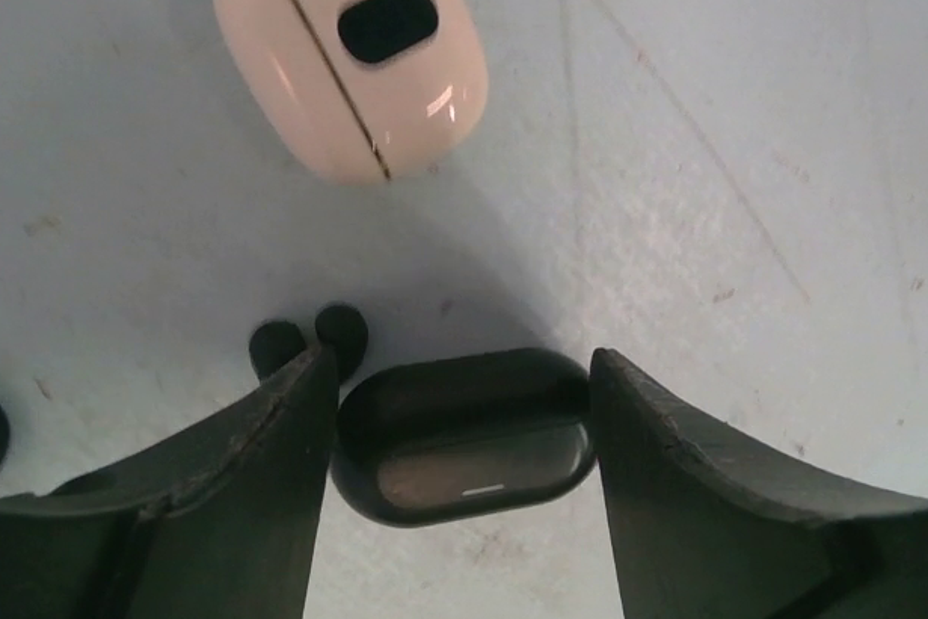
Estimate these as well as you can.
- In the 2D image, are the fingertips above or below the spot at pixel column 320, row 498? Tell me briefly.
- In the 2D image, the fingertips are above the spot at pixel column 320, row 498.
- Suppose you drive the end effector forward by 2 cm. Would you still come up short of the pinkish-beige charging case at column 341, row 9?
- yep
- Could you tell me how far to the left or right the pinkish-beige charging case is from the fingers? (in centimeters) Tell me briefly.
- Looks like 2.2 cm to the left.
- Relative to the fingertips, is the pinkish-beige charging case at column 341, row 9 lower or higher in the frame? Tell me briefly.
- In the frame, the pinkish-beige charging case at column 341, row 9 appears higher than the fingertips.
